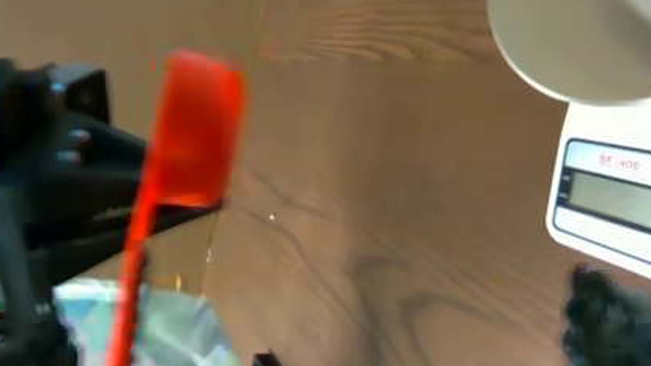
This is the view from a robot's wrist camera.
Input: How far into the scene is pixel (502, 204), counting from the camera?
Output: Estimated at 370 millimeters.
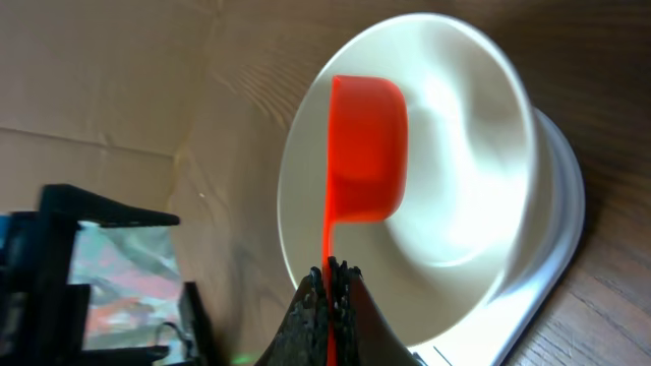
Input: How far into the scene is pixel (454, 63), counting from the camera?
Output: Estimated at 165 millimeters.
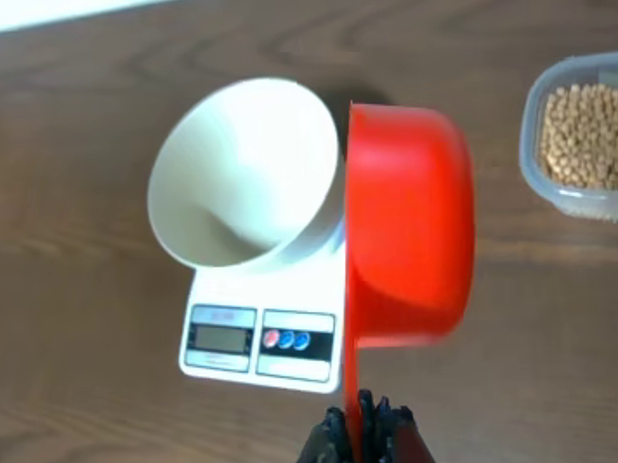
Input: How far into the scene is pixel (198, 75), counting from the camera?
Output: Estimated at 666 millimeters.
